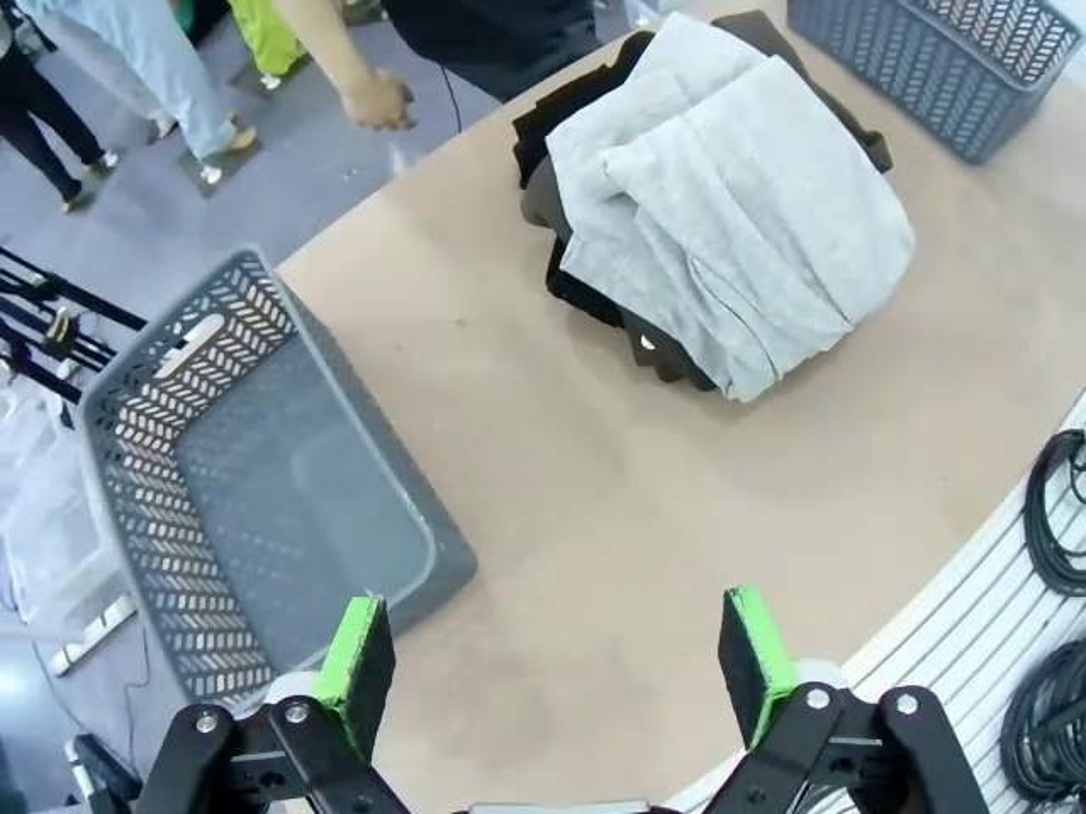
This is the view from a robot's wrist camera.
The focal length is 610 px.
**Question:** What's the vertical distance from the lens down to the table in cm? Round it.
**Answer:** It's 46 cm up.

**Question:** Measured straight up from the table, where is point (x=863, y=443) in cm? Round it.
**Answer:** It's 0 cm up.

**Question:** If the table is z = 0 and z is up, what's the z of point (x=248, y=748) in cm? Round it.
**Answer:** It's 37 cm up.

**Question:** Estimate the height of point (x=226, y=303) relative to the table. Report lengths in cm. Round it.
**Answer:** Its height is 9 cm.

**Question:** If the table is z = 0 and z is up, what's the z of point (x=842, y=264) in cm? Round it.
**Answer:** It's 12 cm up.

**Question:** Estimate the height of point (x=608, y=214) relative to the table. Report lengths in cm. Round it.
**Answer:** It's 13 cm up.

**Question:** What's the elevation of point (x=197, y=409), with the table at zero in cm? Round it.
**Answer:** It's 2 cm up.

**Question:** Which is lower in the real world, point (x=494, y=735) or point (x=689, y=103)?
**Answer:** It's point (x=494, y=735).

